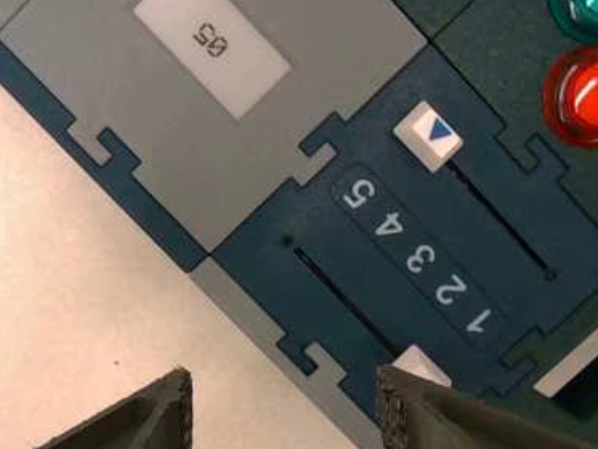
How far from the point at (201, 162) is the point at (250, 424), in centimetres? 14.3cm.
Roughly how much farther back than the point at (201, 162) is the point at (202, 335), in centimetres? 8.2cm.
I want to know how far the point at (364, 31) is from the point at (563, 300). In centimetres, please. 11.3cm.
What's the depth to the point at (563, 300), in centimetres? 24.5cm.
